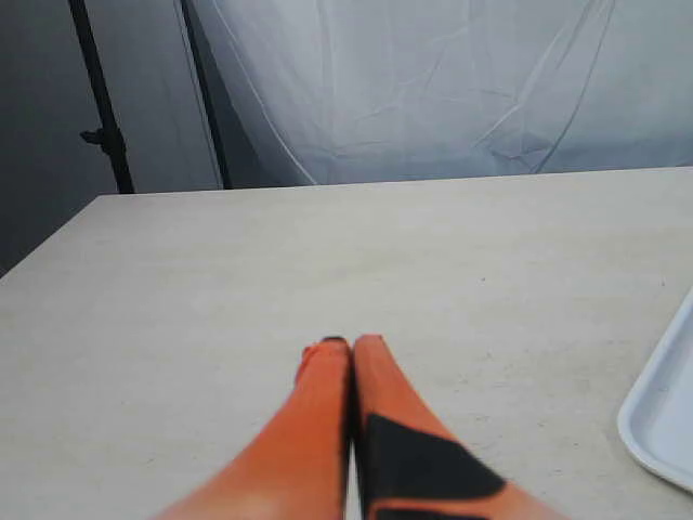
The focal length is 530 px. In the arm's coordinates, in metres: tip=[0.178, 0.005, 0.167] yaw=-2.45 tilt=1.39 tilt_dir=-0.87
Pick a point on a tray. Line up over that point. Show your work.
Tray: at (663, 416)
Going straight down, the gripper lands: below the image
Offset right in the image ≈ 0.196 m
Offset up in the image ≈ 0.152 m
Image right, in the arm's axes = (cos(yaw), sin(yaw)) = (cos(-2.45), sin(-2.45)) = (-0.770, -0.638)
Image up, in the arm's axes = (-sin(yaw), cos(yaw)) = (0.638, -0.770)
Move = offset right × image right + offset up × image up = 0.196 × (-0.770, -0.638) + 0.152 × (0.638, -0.770) = (-0.054, -0.242) m
Target = tip + move = (0.178, 0.005) + (-0.054, -0.242) = (0.124, -0.237) m
Distance to move = √((-0.054)² + (-0.242)²) = 0.248 m
Lined up already (within 0.02 m)? 0.248 ≥ 0.02, so no
